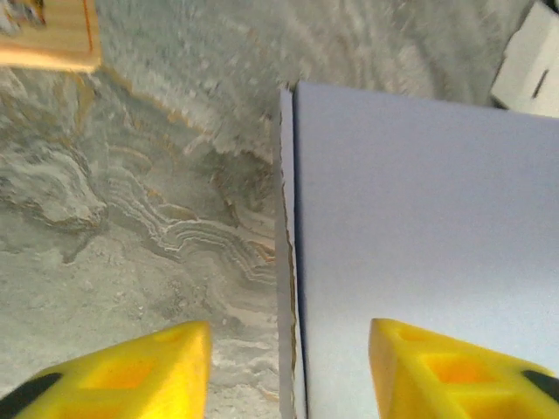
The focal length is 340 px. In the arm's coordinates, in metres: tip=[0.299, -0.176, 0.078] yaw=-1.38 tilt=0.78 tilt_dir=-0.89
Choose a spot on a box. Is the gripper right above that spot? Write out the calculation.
Box: at (417, 217)
Where the gripper would land: (181, 279)
Gap right in the picture ~ 0.079 m
Gap up in the picture ~ 0.026 m
Picture right, in the arm's axes = (cos(yaw), sin(yaw)) = (cos(-1.38), sin(-1.38)) = (0.190, -0.982)
Picture up, in the arm's axes = (-sin(yaw), cos(yaw)) = (0.982, 0.190)
Move = gap right * picture right + gap up * picture up = 0.079 * (0.190, -0.982) + 0.026 * (0.982, 0.190) = (0.041, -0.073) m
Goal = tip + move = (0.299, -0.176) + (0.041, -0.073) = (0.340, -0.249) m
Distance to move = sqrt(0.041**2 + (-0.073)**2) = 0.084 m
Lined up (within 0.02 m)? 0.084 >= 0.02, so no
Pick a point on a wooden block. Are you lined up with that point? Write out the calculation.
Wooden block: at (45, 34)
Where the gripper would land: (181, 279)
Gap right in the picture ~ -0.044 m
Gap up in the picture ~ 0.084 m
Picture right, in the arm's axes = (cos(yaw), sin(yaw)) = (cos(-1.38), sin(-1.38)) = (0.190, -0.982)
Picture up, in the arm's axes = (-sin(yaw), cos(yaw)) = (0.982, 0.190)
Move = gap right * picture right + gap up * picture up = -0.044 * (0.190, -0.982) + 0.084 * (0.982, 0.190) = (0.074, 0.059) m
Goal = tip + move = (0.299, -0.176) + (0.074, 0.059) = (0.373, -0.117) m
Distance to move = sqrt(0.074**2 + 0.059**2) = 0.095 m
Lined up (within 0.02 m)? 0.095 >= 0.02, so no
